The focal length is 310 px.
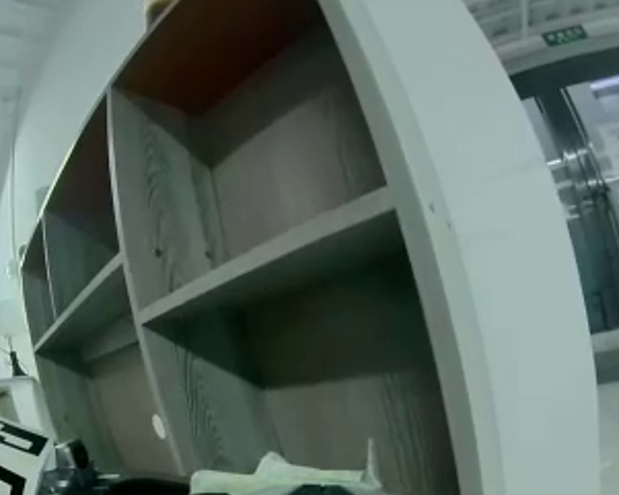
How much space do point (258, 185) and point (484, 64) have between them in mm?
258

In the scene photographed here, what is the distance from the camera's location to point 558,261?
202mm

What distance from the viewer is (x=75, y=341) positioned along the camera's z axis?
2.018ft

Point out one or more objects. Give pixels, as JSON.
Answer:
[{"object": "glass door", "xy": [617, 202]}]

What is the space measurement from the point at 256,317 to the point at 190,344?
0.086 meters

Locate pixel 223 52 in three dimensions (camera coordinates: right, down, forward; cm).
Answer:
(-9.8, -22.8, 34.2)

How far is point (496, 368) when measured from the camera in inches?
8.43

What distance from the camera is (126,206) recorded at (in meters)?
0.296

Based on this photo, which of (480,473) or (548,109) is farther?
(548,109)

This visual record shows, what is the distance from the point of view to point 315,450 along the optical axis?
0.299 m

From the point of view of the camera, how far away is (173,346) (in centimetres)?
27.9

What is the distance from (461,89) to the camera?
253mm

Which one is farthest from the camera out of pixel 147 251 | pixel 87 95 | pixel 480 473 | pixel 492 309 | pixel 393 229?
pixel 87 95

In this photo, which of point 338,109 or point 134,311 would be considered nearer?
point 134,311

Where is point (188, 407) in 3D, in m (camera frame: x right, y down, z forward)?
(-0.121, 0.151, 0.263)

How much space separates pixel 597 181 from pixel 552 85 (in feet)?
3.177

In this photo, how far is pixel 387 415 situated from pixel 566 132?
3.275 meters

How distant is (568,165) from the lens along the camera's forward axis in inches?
90.96
